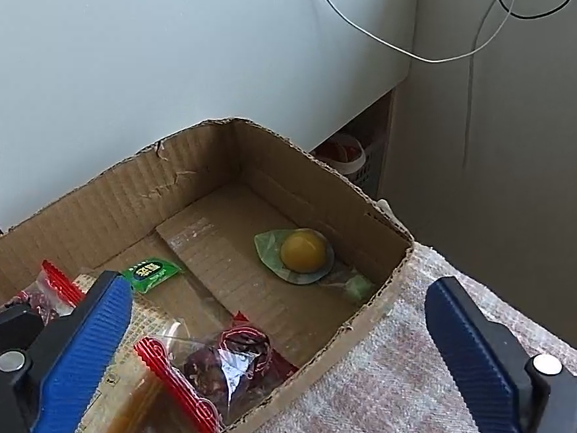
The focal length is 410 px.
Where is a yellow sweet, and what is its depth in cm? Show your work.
Pixel: (304, 253)
Endpoints: (280, 251), (326, 251)
Apparent size = 326 - 280 = 46 px
Actual size: about 2.9 cm
Depth = focal length * actual size / apparent size = 410 * 2.9 / 46 = 25.8 cm
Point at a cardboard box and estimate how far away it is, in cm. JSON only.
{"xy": [194, 199], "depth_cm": 30.2}
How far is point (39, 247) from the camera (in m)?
0.230
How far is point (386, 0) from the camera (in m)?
0.508
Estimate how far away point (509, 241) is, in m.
0.642
